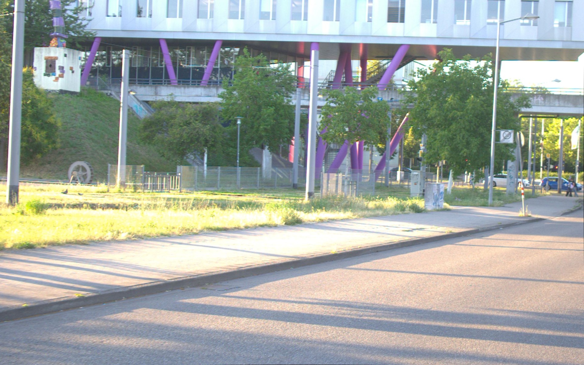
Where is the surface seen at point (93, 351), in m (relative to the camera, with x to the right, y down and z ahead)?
(-1.61, 1.41, 8.53)

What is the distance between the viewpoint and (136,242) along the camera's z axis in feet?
58.2

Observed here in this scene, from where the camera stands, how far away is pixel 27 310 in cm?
1054

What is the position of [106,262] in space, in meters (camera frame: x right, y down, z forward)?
(-2.54, 1.15, 14.42)

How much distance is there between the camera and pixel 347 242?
67.5 ft

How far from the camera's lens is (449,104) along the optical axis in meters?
54.0

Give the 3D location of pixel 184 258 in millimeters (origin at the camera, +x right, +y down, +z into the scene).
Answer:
(-1581, 1185, 15667)

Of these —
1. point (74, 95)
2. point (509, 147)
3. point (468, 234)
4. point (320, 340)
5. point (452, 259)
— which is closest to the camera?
point (320, 340)

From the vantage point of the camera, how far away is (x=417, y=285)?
14150 mm

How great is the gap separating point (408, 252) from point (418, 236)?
335cm

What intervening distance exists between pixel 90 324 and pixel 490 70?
47444 millimetres

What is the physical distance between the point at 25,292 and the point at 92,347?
296 cm

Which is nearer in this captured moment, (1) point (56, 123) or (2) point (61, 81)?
(1) point (56, 123)

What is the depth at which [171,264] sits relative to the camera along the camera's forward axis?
14.7 m

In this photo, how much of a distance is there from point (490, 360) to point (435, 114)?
4715 cm

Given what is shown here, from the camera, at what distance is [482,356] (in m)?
8.67

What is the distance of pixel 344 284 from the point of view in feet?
46.9

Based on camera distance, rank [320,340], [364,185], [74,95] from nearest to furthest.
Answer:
[320,340]
[364,185]
[74,95]

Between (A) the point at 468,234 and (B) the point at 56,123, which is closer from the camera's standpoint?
(A) the point at 468,234

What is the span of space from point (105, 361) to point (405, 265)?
9690 millimetres

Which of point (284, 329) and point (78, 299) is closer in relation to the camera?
point (284, 329)

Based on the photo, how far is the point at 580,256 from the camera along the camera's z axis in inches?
789

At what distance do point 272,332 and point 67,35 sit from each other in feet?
223
